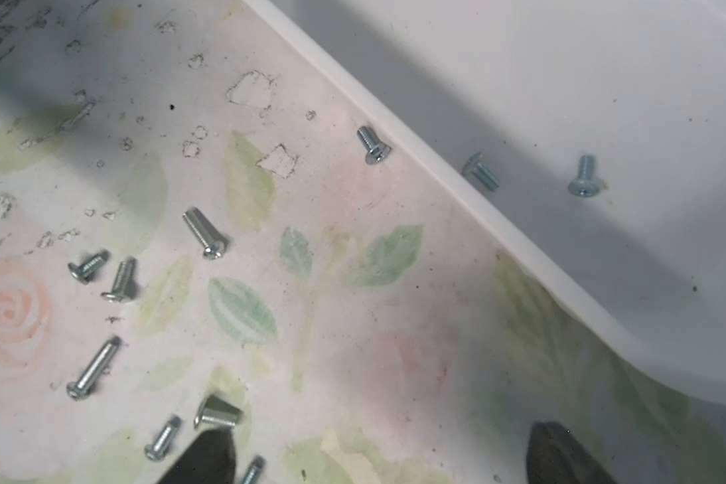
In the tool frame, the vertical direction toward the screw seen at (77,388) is down.
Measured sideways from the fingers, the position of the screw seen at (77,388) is 4.8 in to the left.
